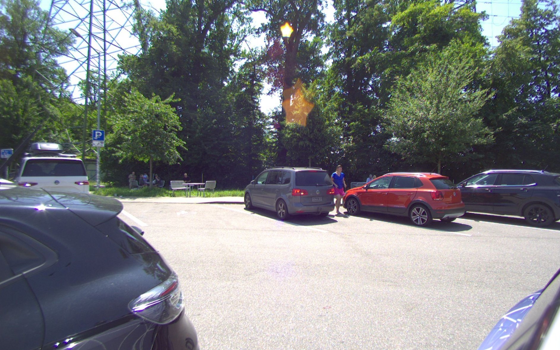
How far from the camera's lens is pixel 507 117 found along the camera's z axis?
69.4 ft

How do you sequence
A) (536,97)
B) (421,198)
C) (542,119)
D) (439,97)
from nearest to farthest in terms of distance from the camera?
(421,198), (439,97), (542,119), (536,97)

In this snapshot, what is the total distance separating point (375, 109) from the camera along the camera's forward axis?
26.5m

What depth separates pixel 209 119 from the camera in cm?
2743

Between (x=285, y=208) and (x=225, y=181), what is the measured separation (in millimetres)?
20191

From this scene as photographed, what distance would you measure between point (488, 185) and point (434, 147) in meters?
8.30

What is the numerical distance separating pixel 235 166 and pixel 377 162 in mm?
14288

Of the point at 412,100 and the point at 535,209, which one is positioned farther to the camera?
the point at 412,100

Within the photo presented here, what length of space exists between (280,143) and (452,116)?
44.0 ft

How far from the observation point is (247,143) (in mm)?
27414

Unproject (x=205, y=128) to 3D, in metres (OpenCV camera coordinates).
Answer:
(-6.60, -3.94, 25.94)

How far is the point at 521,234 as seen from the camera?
7.17m

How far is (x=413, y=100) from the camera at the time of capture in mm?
20260

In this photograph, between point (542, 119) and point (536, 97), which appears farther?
point (536, 97)

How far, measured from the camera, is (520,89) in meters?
25.1

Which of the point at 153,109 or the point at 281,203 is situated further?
the point at 153,109

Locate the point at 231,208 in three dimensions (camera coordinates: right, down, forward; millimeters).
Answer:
(-1892, 1258, 11541)

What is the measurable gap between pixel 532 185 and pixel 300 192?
674 centimetres

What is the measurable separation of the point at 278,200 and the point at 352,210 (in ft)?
8.97

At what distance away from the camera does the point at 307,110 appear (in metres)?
18.8

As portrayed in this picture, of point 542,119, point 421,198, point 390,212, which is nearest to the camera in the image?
point 421,198

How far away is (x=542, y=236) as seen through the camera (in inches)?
275

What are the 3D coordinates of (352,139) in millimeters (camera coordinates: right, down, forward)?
(6716, -3152, 27392)
